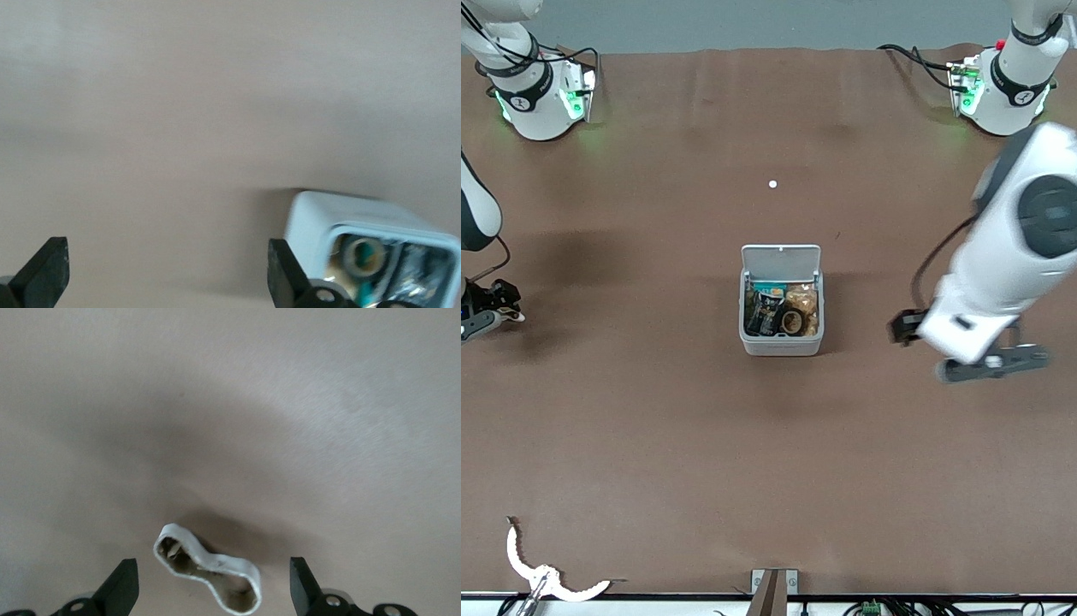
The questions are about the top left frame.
* **fingertip plane to the open bin at <375, 256> (cm):** 18.9
* **lateral correction for the open bin at <375, 256>:** right
